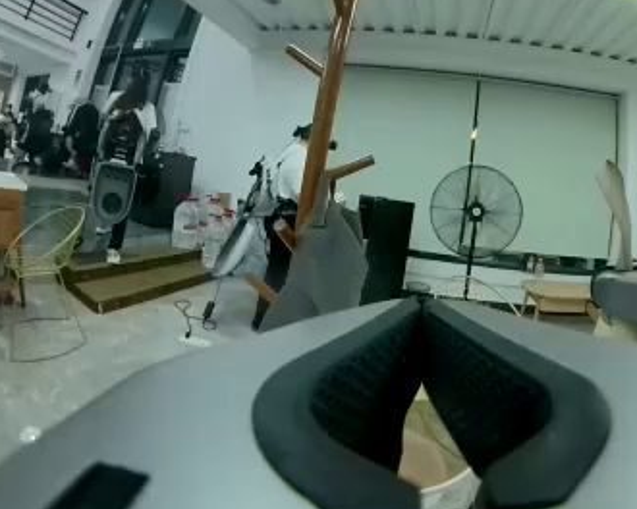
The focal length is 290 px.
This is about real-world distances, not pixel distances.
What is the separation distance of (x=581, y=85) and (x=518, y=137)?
1121mm

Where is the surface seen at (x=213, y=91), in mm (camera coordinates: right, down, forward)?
(-1705, -2259, 4034)

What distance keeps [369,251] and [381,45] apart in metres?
2.557

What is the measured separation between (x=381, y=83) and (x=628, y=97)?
3350 millimetres

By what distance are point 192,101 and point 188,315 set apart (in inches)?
129.50

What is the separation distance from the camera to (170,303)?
2.751 m

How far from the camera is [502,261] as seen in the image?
3269mm

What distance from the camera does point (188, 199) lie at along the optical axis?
3.755m

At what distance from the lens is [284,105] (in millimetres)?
3628

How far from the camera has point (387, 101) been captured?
10.797ft

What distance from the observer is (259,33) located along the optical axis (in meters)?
3.502

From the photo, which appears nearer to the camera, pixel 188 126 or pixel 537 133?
pixel 537 133

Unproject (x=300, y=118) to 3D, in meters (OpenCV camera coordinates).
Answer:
(-0.310, -1.700, 3.585)

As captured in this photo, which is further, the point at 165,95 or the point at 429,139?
the point at 165,95

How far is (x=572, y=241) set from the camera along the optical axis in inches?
112.60

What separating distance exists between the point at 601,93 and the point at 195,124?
5.842 meters

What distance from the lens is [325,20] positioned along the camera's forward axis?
294.2 cm

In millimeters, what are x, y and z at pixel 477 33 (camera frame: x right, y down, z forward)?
(1725, -2511, 2360)

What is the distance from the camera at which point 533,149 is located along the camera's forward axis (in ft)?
8.969

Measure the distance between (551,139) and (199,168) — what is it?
192.48 inches
